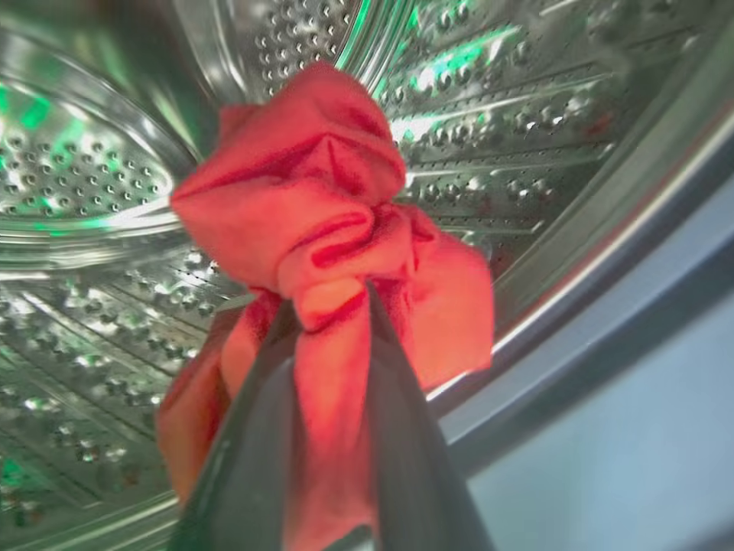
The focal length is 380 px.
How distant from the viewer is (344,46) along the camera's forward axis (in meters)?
0.34

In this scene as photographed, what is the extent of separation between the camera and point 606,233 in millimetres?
168

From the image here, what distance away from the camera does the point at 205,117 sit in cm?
33.3

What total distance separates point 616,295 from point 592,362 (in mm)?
29

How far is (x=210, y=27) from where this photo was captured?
0.29 metres

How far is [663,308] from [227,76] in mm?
348

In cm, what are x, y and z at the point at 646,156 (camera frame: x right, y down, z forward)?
(11.5, -4.9, 15.9)

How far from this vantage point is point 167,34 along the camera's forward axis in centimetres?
27.7

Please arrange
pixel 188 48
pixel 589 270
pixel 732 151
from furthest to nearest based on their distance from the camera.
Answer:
pixel 188 48
pixel 589 270
pixel 732 151

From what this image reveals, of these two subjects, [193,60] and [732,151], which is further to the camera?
[193,60]

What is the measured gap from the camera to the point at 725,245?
0.14m

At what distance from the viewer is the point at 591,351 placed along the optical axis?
16.3cm

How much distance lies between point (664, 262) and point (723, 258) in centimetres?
1.8

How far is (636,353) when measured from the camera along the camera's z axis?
15.0 centimetres

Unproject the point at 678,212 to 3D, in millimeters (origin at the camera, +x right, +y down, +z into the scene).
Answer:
(116, -24, 145)

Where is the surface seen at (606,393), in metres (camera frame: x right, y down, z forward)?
(0.095, 0.047, 0.156)

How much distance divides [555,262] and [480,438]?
0.09 metres

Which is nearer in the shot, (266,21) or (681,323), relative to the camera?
(681,323)

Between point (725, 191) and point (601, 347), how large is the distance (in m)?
0.07

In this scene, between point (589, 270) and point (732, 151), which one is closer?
point (732, 151)

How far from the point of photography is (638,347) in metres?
0.15

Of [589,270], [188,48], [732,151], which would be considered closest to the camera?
[732,151]
